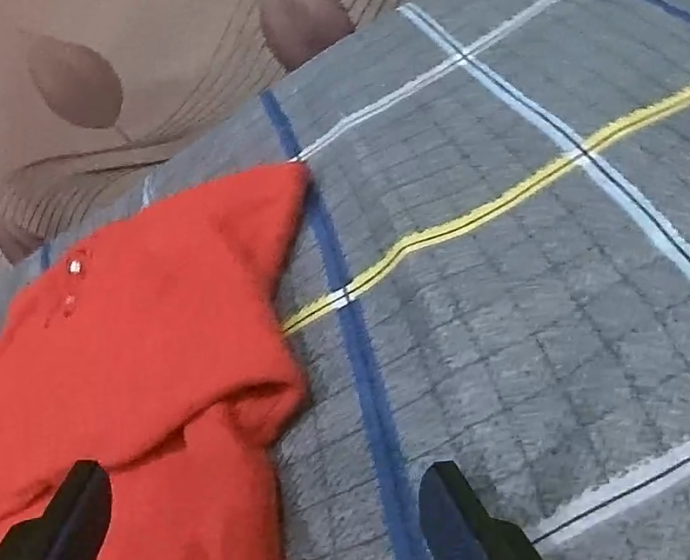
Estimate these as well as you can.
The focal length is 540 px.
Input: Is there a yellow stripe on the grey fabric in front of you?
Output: Yes, a yellow stripe runs across the grey fabric.
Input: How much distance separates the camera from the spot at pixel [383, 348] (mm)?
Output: 168
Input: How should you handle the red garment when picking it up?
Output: Pinch the fabric gently by an edge and lift slowly so that it doesn't snag or come unfolded.
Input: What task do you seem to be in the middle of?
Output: Folding a red garment
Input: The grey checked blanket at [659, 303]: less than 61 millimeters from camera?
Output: No.
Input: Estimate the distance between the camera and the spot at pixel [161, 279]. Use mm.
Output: 225
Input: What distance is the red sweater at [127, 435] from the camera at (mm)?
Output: 179
